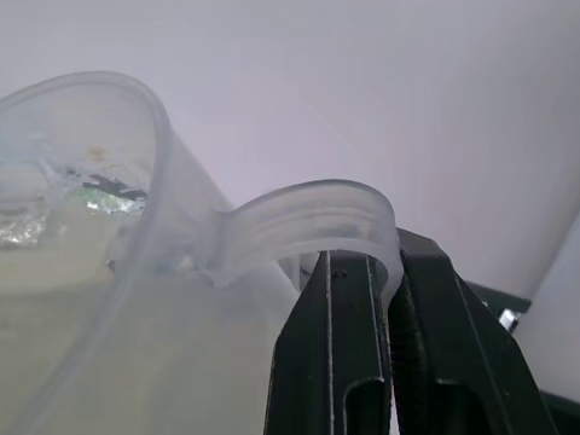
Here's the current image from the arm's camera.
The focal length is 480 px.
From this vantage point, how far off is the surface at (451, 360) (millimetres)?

60 mm

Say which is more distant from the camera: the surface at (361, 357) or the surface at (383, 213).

the surface at (383, 213)

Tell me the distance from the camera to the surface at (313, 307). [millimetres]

70 mm

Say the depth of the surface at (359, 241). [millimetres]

81 mm

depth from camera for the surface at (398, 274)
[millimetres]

76 mm

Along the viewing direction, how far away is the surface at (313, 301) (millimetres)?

71 mm

